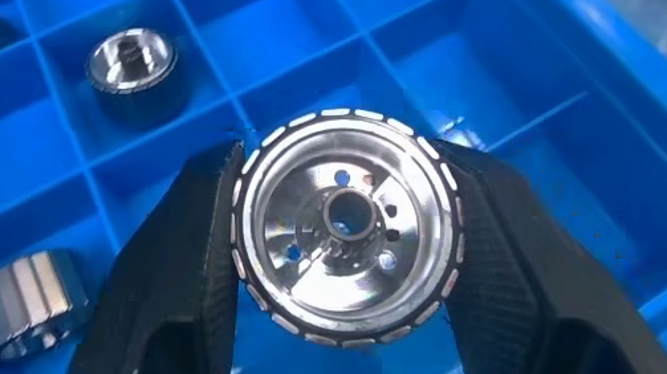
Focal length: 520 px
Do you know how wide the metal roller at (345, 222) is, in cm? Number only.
3.6
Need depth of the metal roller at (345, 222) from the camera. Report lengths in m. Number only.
0.084
